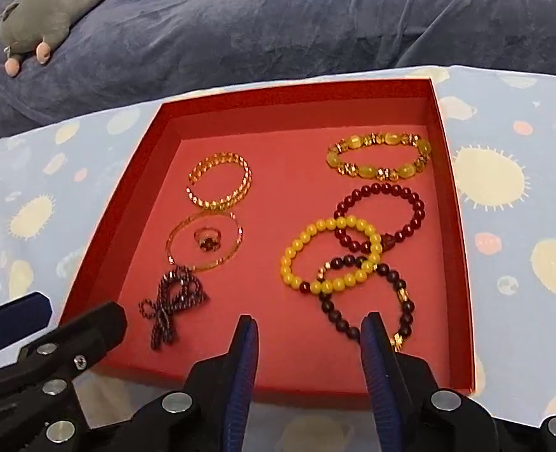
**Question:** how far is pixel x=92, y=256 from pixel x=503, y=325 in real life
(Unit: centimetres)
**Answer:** Somewhere around 27.6 centimetres.

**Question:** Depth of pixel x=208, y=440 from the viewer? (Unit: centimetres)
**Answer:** About 7.1 centimetres.

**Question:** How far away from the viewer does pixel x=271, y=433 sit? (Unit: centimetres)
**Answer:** The depth is 20.4 centimetres.

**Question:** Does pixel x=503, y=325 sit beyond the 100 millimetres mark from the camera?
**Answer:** Yep.

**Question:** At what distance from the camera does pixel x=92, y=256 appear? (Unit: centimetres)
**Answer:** 25.8 centimetres from the camera.

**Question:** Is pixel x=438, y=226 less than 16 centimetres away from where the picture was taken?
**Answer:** Nope.

